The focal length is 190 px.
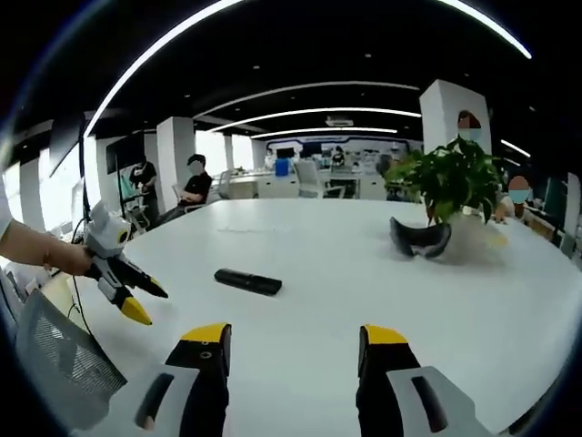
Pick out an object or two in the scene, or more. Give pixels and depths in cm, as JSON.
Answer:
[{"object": "remote control", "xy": [247, 281], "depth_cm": 35.5}, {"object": "potted green plant", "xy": [445, 182], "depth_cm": 33.2}]

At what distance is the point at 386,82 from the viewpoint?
2.173 meters

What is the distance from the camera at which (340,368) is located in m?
0.185

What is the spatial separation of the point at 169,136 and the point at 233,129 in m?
2.211

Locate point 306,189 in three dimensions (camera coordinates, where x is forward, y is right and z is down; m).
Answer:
(2.254, 0.168, -0.524)

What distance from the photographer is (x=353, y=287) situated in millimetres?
336

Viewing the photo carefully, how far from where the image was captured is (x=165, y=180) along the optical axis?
3.201 metres

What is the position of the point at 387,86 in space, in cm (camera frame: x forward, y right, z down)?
(231.5, 168.1, -259.1)

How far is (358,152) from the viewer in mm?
4515

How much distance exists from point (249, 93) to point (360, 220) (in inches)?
135.66

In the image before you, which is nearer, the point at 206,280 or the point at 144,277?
the point at 144,277

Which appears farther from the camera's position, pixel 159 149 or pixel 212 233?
pixel 159 149

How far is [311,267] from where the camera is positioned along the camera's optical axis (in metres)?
0.415

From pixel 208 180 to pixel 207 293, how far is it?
2.057 metres

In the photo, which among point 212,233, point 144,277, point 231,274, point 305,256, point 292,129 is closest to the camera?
point 144,277

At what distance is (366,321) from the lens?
0.253 metres

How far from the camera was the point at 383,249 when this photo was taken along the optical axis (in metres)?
0.463

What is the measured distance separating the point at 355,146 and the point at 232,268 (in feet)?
17.026
